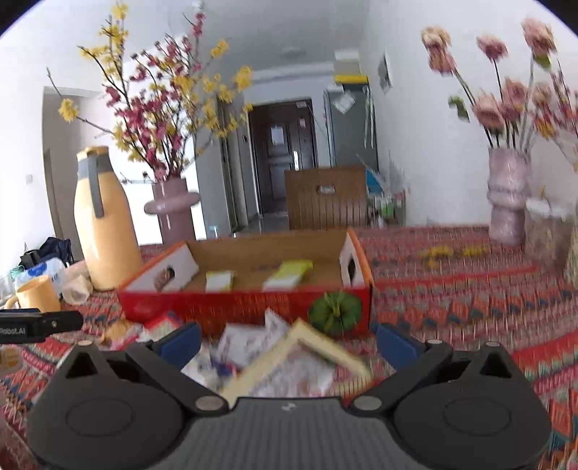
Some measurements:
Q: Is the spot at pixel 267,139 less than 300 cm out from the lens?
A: no
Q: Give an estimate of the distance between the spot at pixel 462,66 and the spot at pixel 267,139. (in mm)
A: 4191 mm
